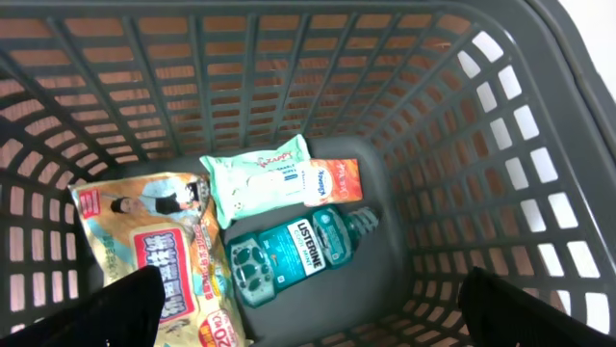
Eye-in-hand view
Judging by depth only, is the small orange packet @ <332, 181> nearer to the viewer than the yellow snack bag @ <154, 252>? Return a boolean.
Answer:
false
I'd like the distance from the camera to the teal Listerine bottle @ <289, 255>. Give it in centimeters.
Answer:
33.5
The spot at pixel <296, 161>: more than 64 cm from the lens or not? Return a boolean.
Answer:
false
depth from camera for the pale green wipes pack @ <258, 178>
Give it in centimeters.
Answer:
35.6
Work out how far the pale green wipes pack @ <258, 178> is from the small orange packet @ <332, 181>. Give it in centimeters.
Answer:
8.7
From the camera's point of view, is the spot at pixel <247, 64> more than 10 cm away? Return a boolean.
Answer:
true
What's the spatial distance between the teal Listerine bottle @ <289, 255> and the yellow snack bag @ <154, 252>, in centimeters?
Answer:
13.2
